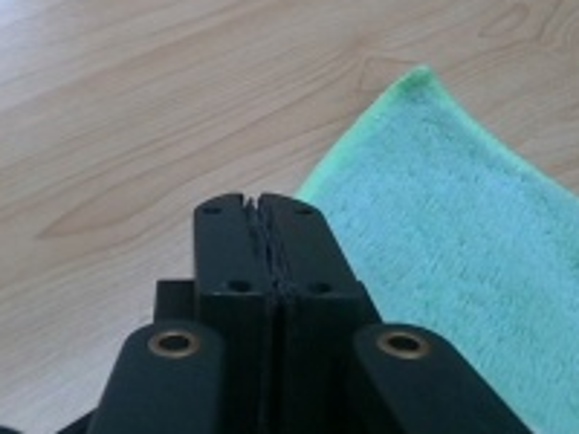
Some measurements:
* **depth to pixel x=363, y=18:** 26 cm
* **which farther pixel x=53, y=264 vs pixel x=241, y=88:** Pixel x=241, y=88
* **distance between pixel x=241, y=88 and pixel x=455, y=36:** 10 cm
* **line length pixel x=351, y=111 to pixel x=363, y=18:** 5 cm
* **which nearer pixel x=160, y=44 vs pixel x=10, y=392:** Pixel x=10, y=392
